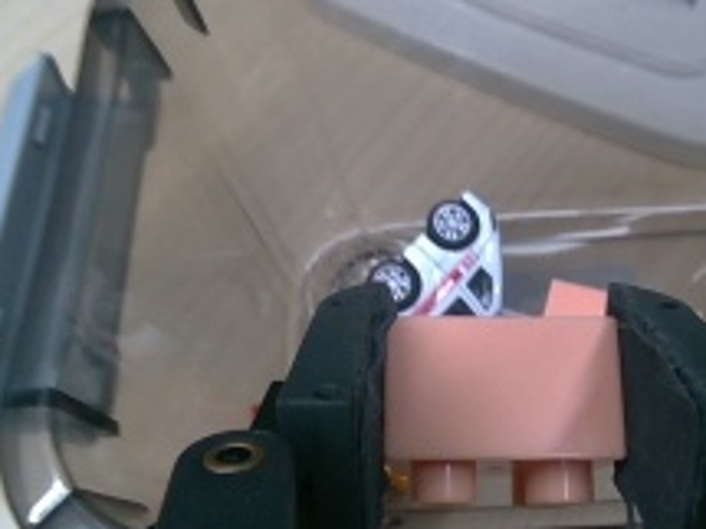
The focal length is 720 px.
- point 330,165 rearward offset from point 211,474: 198 mm.
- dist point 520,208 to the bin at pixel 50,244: 184 mm.
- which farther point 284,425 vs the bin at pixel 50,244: The bin at pixel 50,244.
